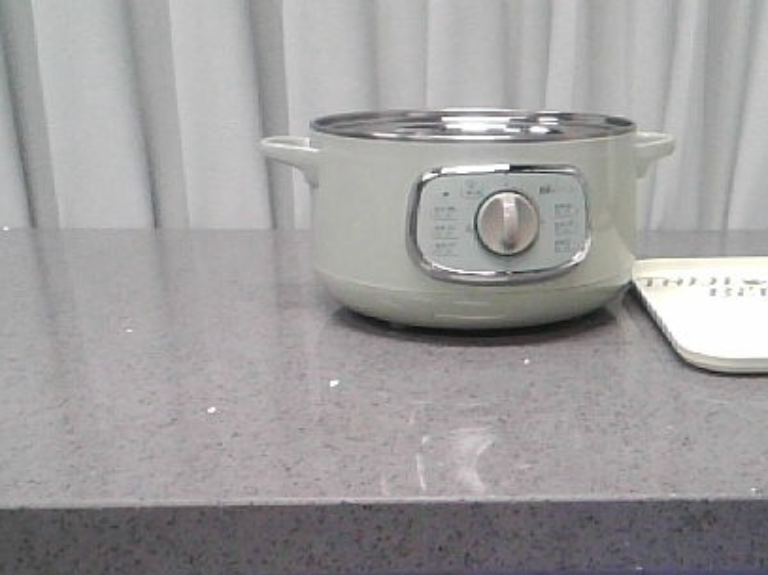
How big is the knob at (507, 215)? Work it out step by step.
Actual size: about 4.0 cm
Opposite edges: (507, 191), (507, 255)
Size in pixels = 255 - 191 = 64 px
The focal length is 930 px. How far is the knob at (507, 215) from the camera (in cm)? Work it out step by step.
Depth = focal length * actual size / size in pixels = 930 * 4.0 / 64 = 58.1 cm
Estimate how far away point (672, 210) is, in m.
1.021
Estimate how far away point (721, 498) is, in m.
0.429
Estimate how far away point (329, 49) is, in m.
0.951
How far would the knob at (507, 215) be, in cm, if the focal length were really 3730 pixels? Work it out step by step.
Depth = focal length * actual size / size in pixels = 3730 * 4.0 / 64 = 233.1 cm
